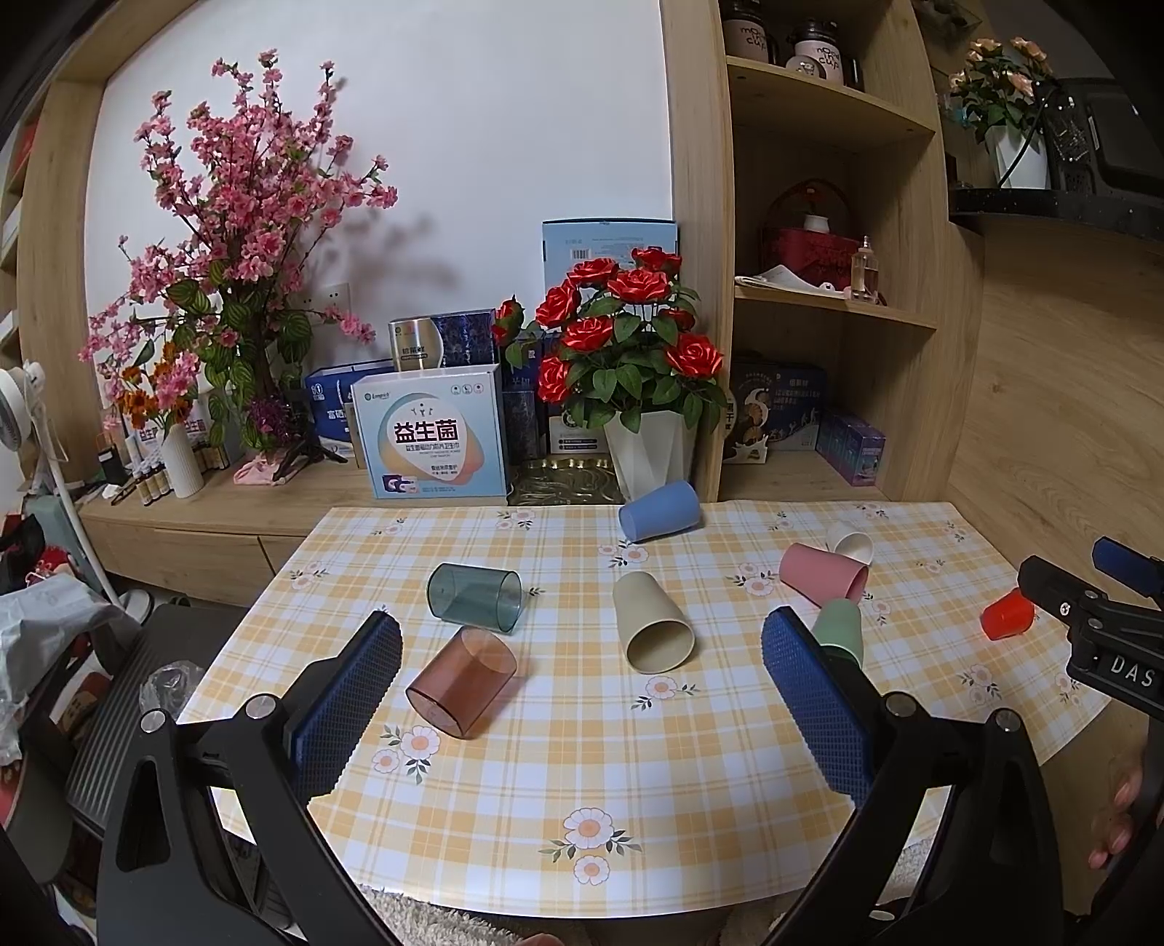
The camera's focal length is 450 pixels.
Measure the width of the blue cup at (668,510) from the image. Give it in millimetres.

About 65mm

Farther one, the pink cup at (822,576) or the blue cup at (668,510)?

The blue cup

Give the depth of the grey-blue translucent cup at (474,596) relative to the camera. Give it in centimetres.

About 46.0cm

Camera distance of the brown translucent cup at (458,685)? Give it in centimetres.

About 35.5cm

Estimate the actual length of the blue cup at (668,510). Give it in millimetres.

About 117mm

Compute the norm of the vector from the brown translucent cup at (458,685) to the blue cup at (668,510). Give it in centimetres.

About 38.5cm

